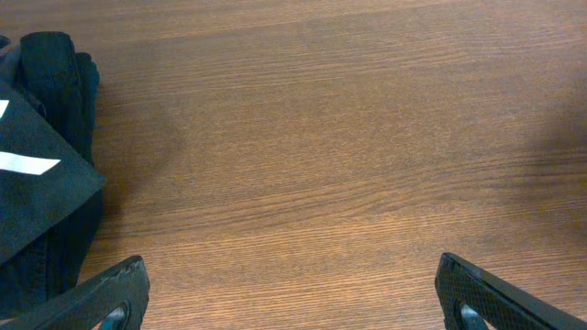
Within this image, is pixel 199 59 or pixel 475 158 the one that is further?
pixel 199 59

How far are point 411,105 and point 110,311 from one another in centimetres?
33.7

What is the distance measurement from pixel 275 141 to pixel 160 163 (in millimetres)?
127

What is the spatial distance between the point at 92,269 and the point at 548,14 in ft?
2.02

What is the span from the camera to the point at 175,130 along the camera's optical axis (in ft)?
1.12

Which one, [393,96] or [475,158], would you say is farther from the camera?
[393,96]

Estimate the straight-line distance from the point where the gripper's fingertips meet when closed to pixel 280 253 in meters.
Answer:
0.19

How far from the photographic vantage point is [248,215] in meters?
0.29

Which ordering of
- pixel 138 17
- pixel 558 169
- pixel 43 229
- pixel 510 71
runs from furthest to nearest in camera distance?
pixel 138 17, pixel 510 71, pixel 558 169, pixel 43 229

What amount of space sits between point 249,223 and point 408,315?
0.536ft

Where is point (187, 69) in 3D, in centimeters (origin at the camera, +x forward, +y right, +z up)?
(37.9, -13.7, 12.3)

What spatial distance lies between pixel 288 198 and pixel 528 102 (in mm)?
294

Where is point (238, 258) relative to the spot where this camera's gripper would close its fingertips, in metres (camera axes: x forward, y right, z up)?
(0.182, -0.052, -0.053)

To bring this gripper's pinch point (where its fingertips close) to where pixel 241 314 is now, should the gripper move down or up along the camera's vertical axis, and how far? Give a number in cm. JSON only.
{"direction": "down", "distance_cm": 9.6}

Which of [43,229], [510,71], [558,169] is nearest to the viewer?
[43,229]

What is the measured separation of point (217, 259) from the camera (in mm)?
278

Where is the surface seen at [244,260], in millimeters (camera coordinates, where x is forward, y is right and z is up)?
(276, -47, -88)

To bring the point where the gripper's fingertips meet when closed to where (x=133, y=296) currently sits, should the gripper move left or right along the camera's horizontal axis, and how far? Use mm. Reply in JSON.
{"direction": "left", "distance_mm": 47}

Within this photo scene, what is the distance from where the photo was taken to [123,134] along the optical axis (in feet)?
1.12

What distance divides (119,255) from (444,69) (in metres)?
0.41

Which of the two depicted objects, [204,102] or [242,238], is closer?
[242,238]

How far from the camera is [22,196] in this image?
8.66 inches

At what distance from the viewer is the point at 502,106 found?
33.5 cm

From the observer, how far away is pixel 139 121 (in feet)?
1.14

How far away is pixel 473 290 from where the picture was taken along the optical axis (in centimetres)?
7.7

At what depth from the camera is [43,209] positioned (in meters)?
0.23

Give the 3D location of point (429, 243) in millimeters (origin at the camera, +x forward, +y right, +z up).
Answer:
(275, 125, -72)
